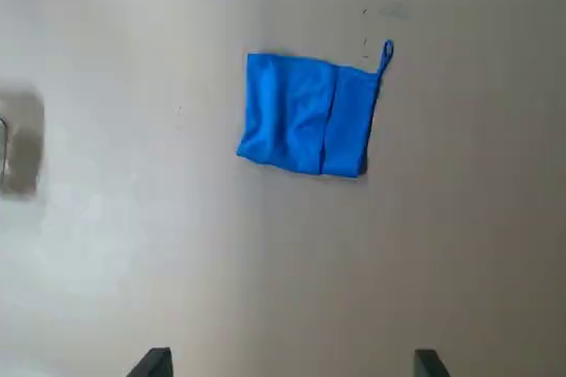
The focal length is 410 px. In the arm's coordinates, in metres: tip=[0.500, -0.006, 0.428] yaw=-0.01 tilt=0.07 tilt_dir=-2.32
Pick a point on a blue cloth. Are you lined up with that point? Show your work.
Blue cloth: at (309, 115)
Spot straight below the gripper: (328, 197)
Error right in the picture: about -0.025 m
Error up in the picture: about 0.113 m
Picture right, in the arm's axes = (cos(yaw), sin(yaw)) = (cos(-0.01), sin(-0.01)) = (1.000, -0.010)
Picture up, in the arm's axes = (-sin(yaw), cos(yaw)) = (0.010, 1.000)
Move = error right * picture right + error up * picture up = -0.025 * (1.000, -0.010) + 0.113 * (0.010, 1.000) = (-0.024, 0.113) m
New position = tip + move = (0.500, -0.006) + (-0.024, 0.113) = (0.476, 0.107) m
Distance to move = sqrt((-0.024)^2 + 0.113^2) = 0.116 m
Lined up (within 0.02 m)? 0.116 >= 0.02, so no
